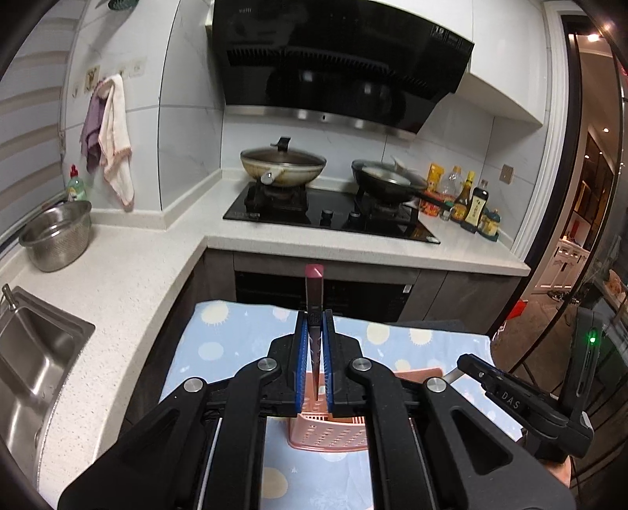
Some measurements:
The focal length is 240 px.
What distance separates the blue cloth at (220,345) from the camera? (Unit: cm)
40.0 centimeters
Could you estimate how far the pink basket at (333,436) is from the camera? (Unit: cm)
22.5 centimeters
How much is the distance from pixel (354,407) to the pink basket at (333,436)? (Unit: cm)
23.0 centimeters
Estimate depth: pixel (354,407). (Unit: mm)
65 millimeters
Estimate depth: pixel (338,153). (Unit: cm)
109.7 centimeters
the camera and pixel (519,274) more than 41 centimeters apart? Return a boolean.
true
